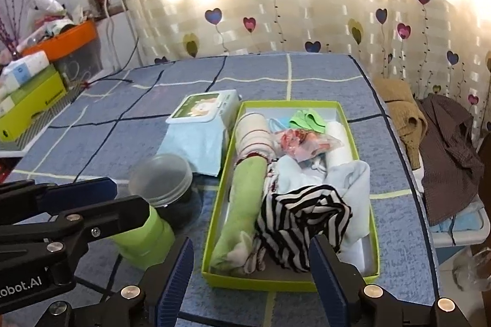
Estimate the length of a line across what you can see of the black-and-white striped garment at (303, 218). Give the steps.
Actual span: about 7.2 cm
Edges: (287, 267), (314, 186)
Span in the image = sqrt((314 - 287)^2 + (267 - 186)^2) = 85 px
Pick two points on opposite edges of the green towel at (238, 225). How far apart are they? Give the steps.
Actual span: about 11.2 cm
Edges: (226, 272), (257, 155)
Span in the image = sqrt((257 - 226)^2 + (272 - 155)^2) = 121 px
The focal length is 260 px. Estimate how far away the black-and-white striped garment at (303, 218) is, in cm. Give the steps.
Depth = focal length * actual span / span in the image = 260 * 7.2 / 85 = 22.0 cm
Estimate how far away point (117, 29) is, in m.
0.736
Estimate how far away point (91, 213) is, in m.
0.114
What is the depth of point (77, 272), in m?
0.244
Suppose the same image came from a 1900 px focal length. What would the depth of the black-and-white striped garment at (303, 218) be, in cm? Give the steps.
Depth = focal length * actual span / span in the image = 1900 * 7.2 / 85 = 160.9 cm
